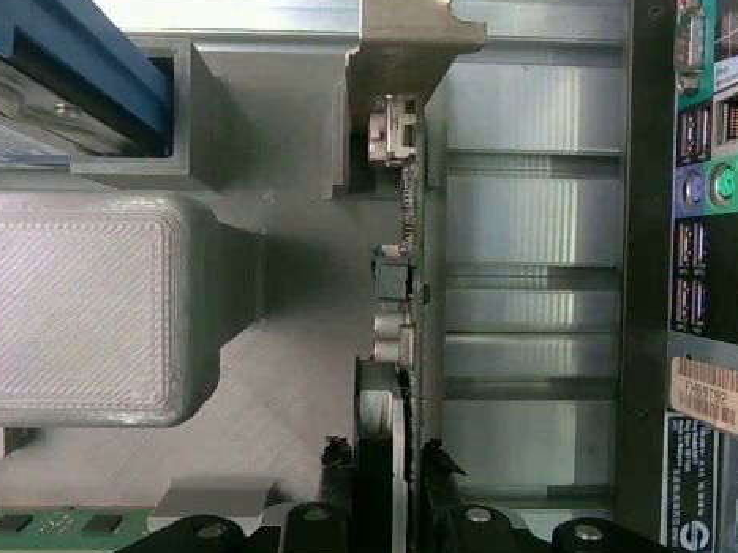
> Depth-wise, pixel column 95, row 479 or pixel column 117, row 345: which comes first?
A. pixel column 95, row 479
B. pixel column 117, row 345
B. pixel column 117, row 345
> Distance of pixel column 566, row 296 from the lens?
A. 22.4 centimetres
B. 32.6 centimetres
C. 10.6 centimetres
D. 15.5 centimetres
A. 22.4 centimetres
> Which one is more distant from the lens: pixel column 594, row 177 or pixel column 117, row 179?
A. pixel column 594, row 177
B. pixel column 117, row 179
A. pixel column 594, row 177
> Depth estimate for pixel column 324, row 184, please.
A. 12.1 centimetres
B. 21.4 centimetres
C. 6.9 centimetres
B. 21.4 centimetres
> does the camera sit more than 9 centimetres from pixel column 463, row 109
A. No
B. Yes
B. Yes
